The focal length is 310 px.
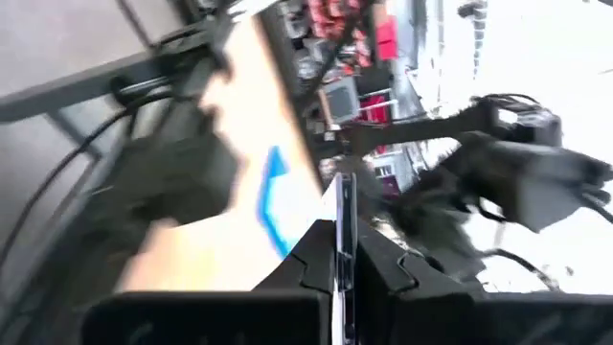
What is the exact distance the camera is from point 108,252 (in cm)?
13.9

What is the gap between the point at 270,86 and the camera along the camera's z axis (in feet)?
1.736

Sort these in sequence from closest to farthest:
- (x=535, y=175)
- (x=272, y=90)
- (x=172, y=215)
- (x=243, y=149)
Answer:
1. (x=172, y=215)
2. (x=535, y=175)
3. (x=243, y=149)
4. (x=272, y=90)

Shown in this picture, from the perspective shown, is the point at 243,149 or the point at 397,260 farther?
the point at 243,149

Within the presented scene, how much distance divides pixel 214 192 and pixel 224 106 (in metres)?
0.167

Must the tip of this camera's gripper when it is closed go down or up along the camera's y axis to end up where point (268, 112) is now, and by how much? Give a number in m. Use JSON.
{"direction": "up", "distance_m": 0.114}

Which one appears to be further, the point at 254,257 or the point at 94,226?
the point at 254,257

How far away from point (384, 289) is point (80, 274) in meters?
0.126

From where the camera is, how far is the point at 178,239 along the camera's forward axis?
7.55 inches

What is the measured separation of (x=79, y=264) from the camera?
12.6 centimetres

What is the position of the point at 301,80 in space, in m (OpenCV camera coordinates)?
(-0.012, -0.197, 0.648)

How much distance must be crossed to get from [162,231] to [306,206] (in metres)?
0.489

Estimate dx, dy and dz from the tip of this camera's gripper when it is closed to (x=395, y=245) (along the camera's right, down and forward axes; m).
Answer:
(0.012, 0.000, -0.030)

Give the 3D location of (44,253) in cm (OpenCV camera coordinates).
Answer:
(-9.7, 2.9, 11.4)

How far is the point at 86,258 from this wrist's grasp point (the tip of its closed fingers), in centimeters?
10.6

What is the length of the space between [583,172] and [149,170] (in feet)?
0.970

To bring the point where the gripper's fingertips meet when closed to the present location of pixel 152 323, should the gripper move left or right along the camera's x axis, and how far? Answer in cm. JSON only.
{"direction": "left", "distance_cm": 2.8}

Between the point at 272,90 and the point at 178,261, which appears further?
the point at 272,90

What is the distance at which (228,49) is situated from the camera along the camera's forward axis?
0.347 metres

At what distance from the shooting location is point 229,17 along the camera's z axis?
1.216ft

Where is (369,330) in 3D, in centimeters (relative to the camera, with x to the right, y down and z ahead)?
(1.5, 3.8, 7.5)

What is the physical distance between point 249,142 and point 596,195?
0.323 metres

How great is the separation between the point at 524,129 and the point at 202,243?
0.297 metres

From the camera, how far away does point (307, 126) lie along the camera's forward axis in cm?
68.5

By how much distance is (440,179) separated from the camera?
0.975 ft

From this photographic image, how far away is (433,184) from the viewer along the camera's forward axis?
0.975 feet

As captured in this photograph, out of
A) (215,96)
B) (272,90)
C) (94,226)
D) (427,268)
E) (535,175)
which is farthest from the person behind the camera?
(272,90)
